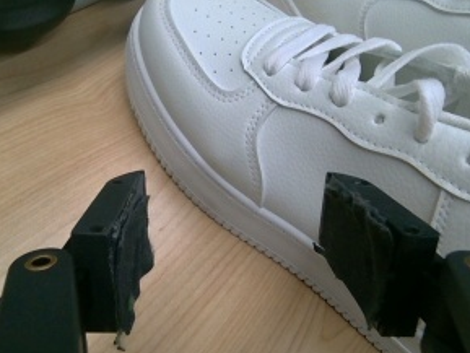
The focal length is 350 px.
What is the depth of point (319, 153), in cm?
14.5
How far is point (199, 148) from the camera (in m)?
0.168
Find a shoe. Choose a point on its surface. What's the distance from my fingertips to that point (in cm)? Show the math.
Where the fingertips would meet: at (231, 199), depth: about 11.2 cm
Shoe: at (264, 113), depth: about 15.2 cm
Ahead = object depth - fingertip depth = 15.2 - 11.2 = 4.0 cm
Right of the fingertips: about 1.8 cm
Down from the fingertips: about -3.7 cm
Total distance = sqrt(ahead^2 + right^2 + down^2) = sqrt(4.0^2 + 1.8^2 + (-3.7)^2) = 5.7 cm
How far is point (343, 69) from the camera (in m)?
0.149
